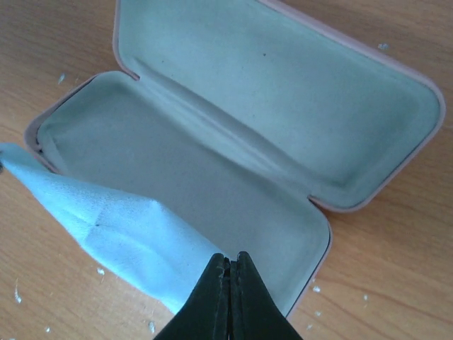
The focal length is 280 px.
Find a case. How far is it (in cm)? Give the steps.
Location: (245, 116)
Edges: (114, 50), (328, 222)
Span in pixels = sqrt((328 - 114)**2 + (222 - 50)**2) = 275 px
Actual span ~ 15.5 cm
Depth = focal length * actual span / span in pixels = 280 * 15.5 / 275 = 15.8 cm
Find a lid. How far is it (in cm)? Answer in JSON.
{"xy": [342, 109], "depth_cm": 12.3}
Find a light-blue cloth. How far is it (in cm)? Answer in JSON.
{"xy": [129, 233], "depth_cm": 11.3}
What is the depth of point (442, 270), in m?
0.133
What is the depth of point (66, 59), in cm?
19.4
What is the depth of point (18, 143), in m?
0.201
